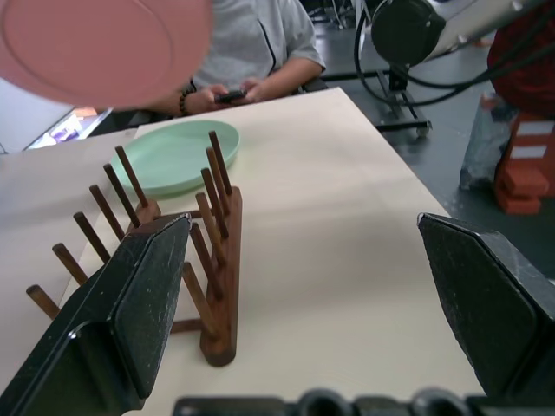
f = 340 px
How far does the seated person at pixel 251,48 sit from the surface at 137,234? approx. 98.1 cm
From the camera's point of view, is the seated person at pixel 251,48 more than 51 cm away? yep
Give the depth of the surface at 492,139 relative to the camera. approx. 113.8 cm
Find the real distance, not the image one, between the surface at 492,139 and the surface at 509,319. approx. 129.5 cm
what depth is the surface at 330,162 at approx. 46.9 cm
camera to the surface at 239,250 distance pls approx. 35.3 cm
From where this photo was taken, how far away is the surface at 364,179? approx. 42.3 cm
